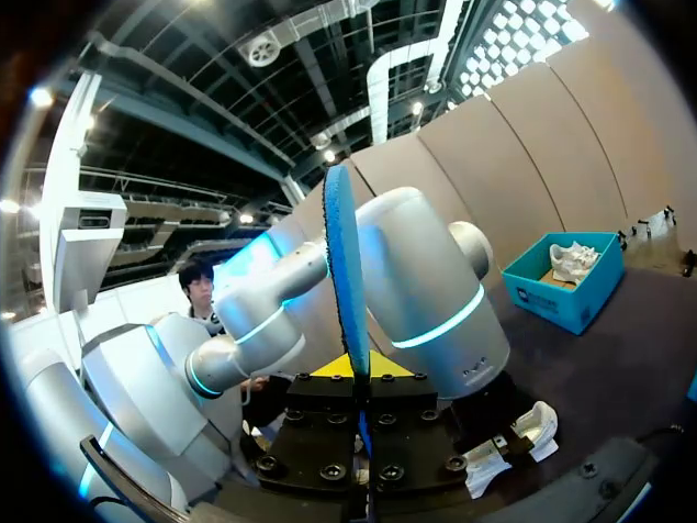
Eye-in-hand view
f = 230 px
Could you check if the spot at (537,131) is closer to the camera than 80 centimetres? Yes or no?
No.
